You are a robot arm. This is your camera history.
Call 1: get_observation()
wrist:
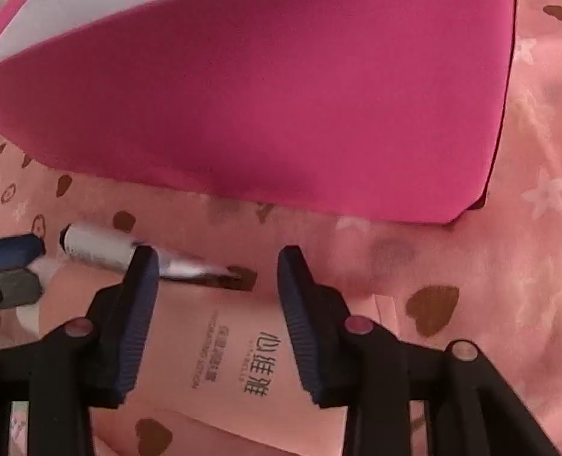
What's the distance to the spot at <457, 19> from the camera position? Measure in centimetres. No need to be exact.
5 centimeters.

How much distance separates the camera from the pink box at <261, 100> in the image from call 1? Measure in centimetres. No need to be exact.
9 centimeters.

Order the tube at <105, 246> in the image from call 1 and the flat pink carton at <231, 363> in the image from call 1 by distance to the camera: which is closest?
The flat pink carton.

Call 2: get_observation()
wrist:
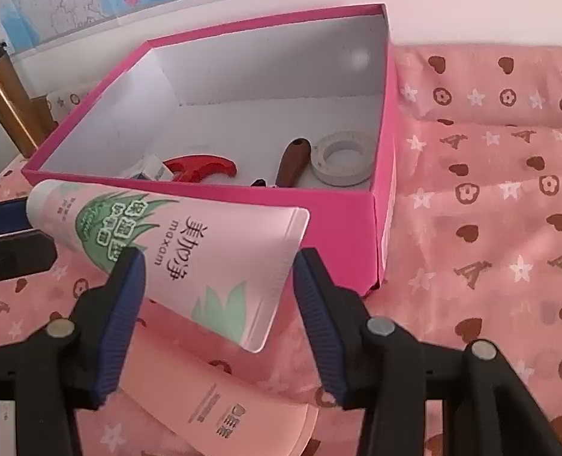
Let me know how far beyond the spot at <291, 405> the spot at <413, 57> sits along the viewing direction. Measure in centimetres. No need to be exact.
14 centimeters.

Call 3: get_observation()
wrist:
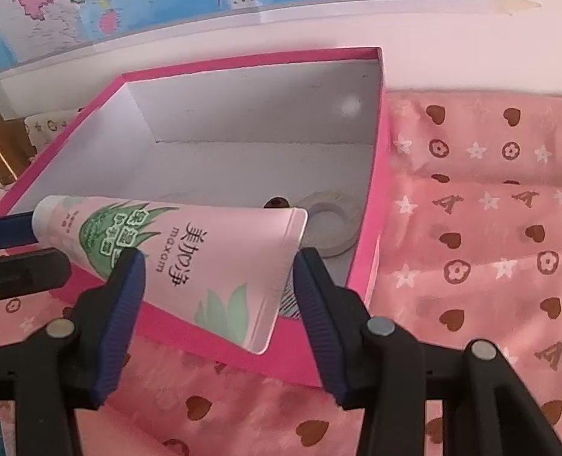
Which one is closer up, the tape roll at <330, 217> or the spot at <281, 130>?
The tape roll at <330, 217>.

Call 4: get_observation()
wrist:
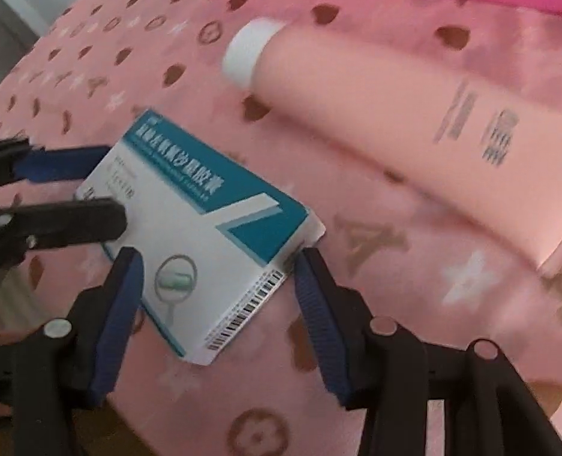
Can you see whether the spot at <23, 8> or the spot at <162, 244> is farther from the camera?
The spot at <23, 8>.

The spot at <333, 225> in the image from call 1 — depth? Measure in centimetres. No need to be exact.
15 centimeters.

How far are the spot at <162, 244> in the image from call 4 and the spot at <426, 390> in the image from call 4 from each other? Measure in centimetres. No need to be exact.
10 centimeters.

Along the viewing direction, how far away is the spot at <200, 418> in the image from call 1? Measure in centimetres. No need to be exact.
11 centimeters.

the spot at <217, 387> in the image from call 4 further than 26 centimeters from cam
No.

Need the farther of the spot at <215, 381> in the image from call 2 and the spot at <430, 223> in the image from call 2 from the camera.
The spot at <430, 223> in the image from call 2.

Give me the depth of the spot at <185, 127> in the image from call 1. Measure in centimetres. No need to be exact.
11 centimeters.

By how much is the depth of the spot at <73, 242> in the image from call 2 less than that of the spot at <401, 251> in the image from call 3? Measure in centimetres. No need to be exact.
13 centimeters.

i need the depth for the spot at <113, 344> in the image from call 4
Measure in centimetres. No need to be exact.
8 centimeters.

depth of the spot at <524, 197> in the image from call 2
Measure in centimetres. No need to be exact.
25 centimeters.

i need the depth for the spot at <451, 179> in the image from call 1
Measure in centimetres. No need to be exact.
10 centimeters.

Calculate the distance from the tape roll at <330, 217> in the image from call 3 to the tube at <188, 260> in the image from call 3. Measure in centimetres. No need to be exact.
20 centimeters.

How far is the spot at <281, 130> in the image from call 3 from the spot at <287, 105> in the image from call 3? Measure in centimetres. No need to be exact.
3 centimeters.

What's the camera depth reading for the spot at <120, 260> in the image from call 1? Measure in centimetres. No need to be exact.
14 centimeters.

